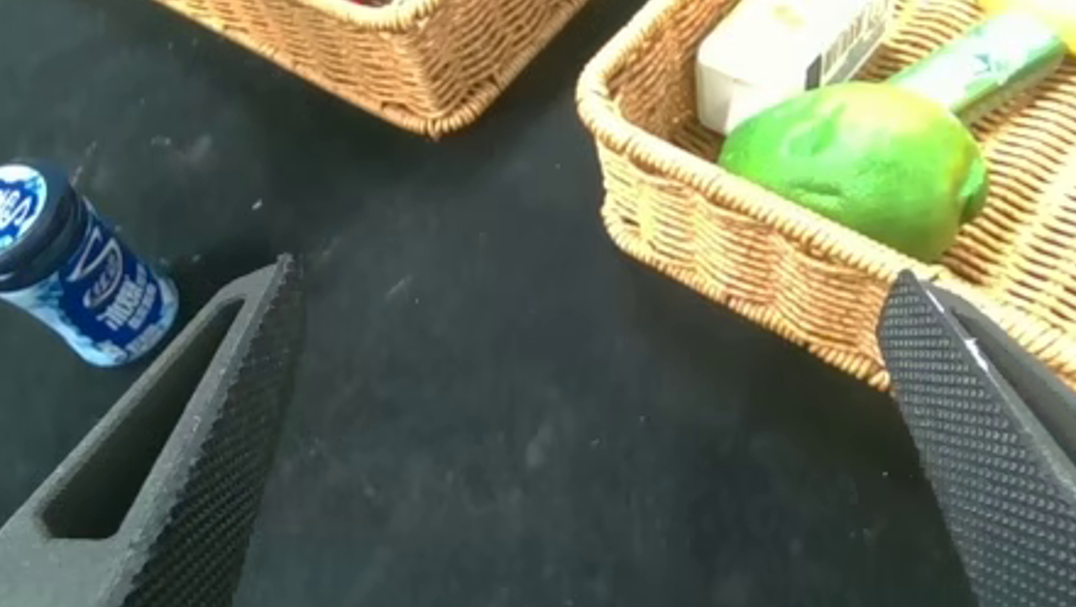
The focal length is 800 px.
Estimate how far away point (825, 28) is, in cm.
28.6
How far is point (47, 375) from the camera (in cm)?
34.6
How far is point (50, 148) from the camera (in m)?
0.425
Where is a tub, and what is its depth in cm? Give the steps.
Position in the image: (62, 270)
Opposite edges: (20, 306), (104, 221)
Size in pixels = √((104 - 20)² + (306 - 221)²) = 120 px
True size ≈ 4.4 cm
Depth = focal length · true size / size in pixels = 800 · 4.4 / 120 = 29.3 cm
